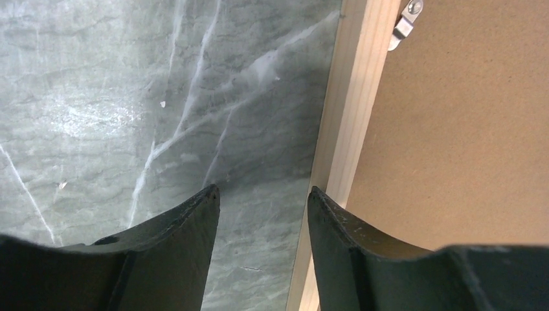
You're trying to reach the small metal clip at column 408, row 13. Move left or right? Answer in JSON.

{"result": "right"}

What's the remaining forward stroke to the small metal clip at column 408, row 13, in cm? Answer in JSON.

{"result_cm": 4.8}

